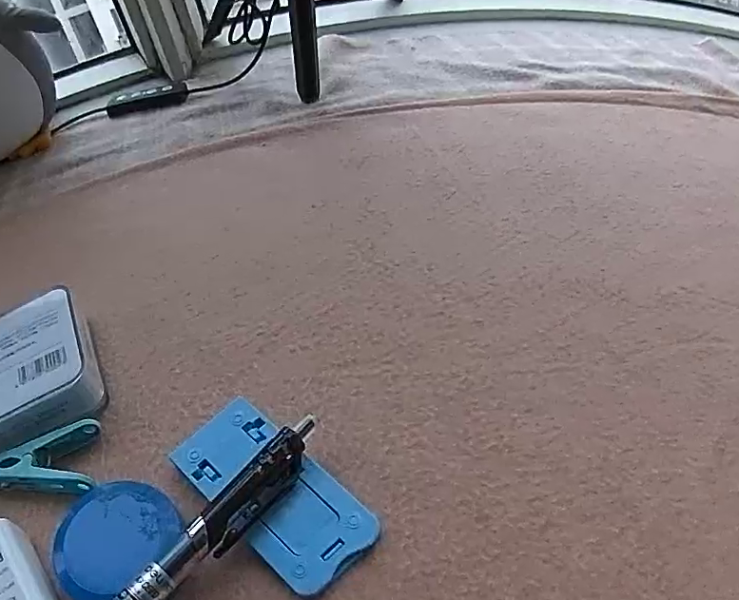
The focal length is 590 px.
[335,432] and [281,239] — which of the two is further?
[281,239]

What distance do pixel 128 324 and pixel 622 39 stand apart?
1.782ft

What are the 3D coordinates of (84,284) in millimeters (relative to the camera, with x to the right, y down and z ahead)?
(-149, -14, 287)

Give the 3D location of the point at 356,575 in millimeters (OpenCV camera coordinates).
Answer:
(-2, 87, 173)

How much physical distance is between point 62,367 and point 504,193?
23.9 centimetres

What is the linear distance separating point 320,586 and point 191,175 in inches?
10.59

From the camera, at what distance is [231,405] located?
0.704 ft

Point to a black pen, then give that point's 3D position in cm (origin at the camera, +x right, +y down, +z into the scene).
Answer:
[217, 529], at (-4.7, 7.1, 16.8)

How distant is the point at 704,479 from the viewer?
19.3 cm

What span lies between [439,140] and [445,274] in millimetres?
125

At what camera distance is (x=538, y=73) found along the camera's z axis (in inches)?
17.37

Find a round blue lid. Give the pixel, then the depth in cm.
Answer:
(112,543), 16.9 cm

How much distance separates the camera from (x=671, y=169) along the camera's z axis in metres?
0.34

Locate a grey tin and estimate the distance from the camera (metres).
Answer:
(27, 377), 0.212 metres

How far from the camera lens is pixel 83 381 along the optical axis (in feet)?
0.70

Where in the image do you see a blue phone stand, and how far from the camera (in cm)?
(293, 529), 18.0 cm

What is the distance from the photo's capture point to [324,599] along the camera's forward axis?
0.549ft

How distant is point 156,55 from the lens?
48.0cm

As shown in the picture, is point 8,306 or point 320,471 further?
point 8,306

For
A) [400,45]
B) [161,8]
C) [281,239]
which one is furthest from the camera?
[400,45]

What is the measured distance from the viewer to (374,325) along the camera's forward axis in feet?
0.82
